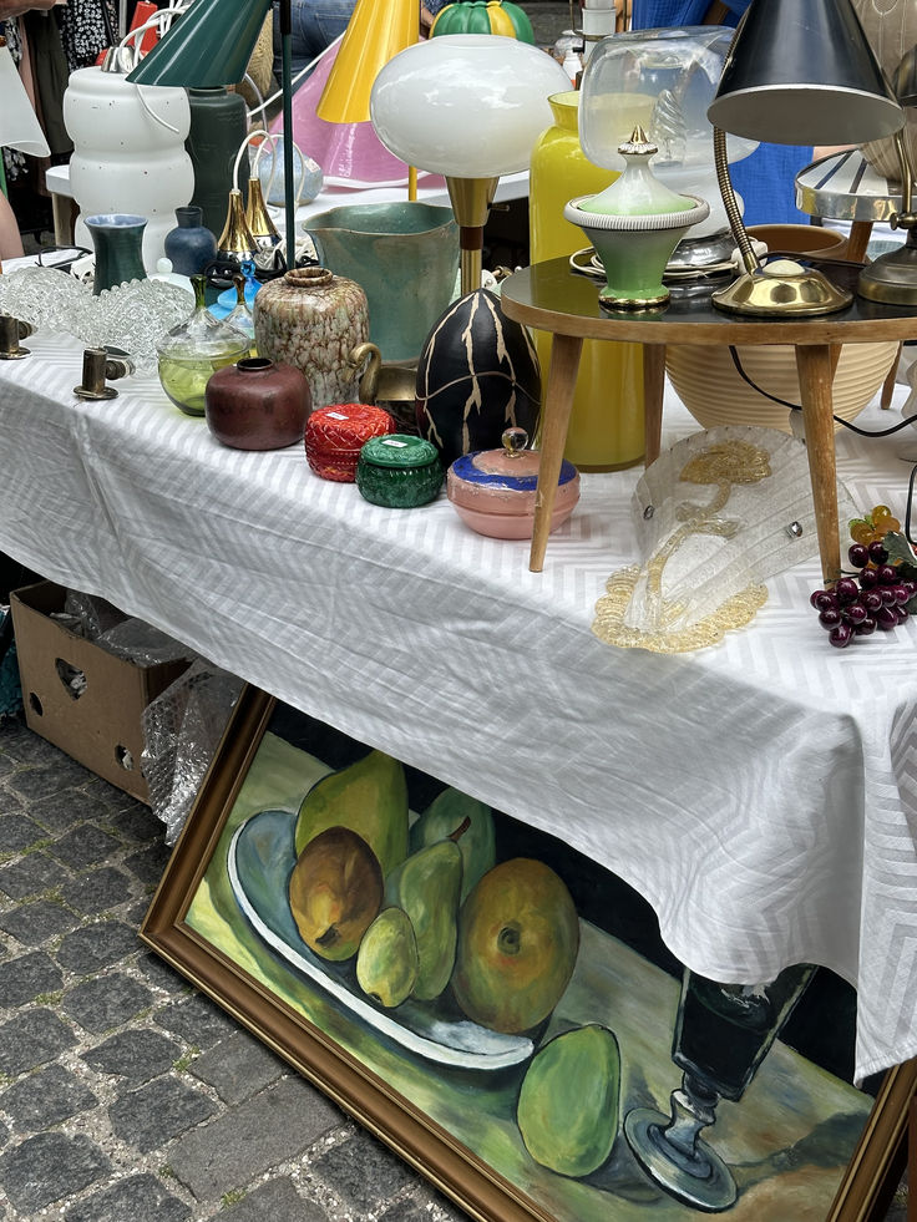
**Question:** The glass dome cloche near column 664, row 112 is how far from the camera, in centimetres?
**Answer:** 225.7

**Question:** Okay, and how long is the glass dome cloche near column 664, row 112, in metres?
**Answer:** 0.268

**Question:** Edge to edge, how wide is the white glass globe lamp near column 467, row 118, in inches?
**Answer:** 8.6

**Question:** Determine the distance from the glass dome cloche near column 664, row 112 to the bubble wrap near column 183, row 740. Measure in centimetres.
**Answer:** 124.6

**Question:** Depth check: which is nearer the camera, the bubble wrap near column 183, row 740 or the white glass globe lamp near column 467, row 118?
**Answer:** white glass globe lamp

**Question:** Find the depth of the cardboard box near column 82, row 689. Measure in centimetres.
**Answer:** 336.0

